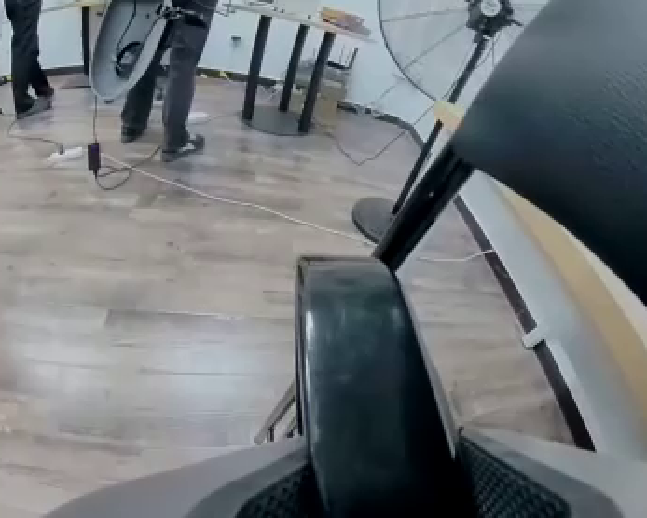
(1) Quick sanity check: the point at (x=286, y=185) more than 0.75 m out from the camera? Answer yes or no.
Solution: Yes.
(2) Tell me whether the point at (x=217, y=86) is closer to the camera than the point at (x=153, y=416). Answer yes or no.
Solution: No.
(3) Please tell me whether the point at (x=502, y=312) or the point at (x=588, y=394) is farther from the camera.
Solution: Of the point at (x=502, y=312) and the point at (x=588, y=394), the one sitting further away is the point at (x=502, y=312).
